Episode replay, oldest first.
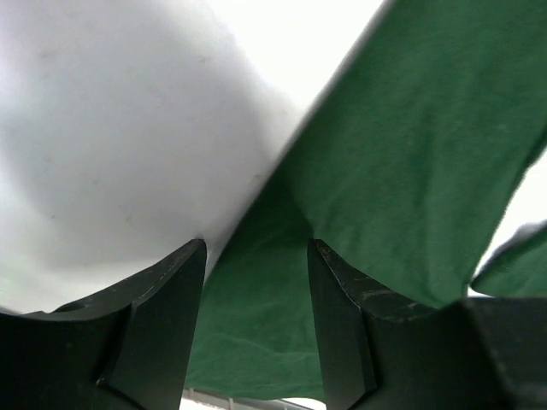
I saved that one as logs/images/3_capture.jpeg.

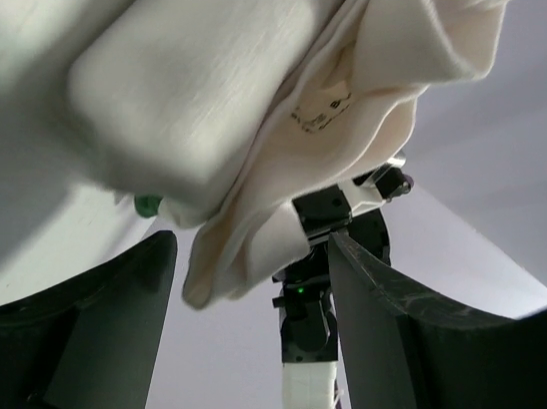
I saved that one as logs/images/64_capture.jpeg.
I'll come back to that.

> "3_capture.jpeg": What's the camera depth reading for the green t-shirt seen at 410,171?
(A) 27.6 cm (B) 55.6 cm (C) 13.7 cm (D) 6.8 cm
(C)
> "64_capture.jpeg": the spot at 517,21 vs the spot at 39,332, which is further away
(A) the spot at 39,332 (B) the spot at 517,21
(B)
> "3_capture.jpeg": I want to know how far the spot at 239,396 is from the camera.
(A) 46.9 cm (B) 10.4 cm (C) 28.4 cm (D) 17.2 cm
(C)
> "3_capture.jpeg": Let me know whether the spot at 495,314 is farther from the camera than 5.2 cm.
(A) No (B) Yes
(A)
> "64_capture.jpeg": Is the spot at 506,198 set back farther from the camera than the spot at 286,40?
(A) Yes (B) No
(A)
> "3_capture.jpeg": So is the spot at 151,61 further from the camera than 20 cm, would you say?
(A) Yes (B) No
(B)
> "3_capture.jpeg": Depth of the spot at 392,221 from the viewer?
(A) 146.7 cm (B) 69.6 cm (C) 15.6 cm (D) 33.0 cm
(C)
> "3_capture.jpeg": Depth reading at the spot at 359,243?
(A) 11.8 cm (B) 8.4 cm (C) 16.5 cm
(C)
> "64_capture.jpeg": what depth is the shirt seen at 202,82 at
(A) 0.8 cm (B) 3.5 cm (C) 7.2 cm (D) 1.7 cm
(C)
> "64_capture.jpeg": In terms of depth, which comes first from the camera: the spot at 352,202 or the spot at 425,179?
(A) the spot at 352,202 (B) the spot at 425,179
(A)
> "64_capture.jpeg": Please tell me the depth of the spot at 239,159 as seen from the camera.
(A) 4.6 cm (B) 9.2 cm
(B)
